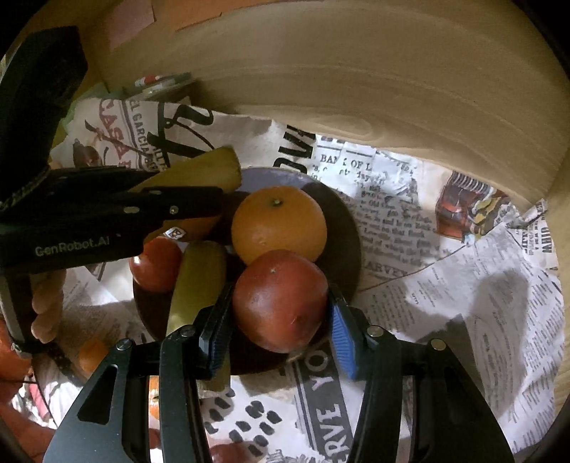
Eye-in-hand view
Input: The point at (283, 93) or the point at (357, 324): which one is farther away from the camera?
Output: That's the point at (283, 93).
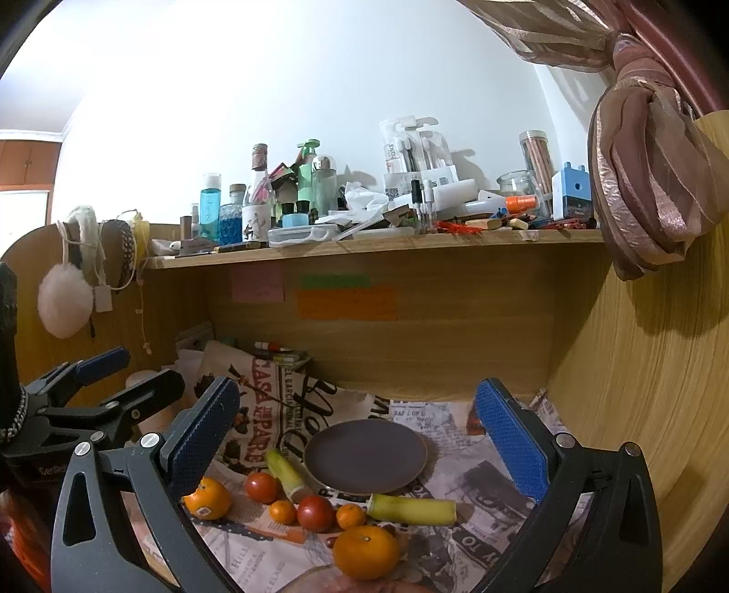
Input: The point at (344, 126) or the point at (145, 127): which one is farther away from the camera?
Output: That's the point at (145, 127).
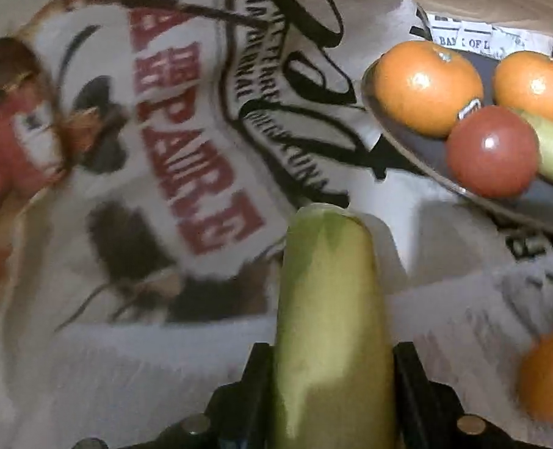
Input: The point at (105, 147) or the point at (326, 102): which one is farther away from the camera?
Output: That's the point at (326, 102).
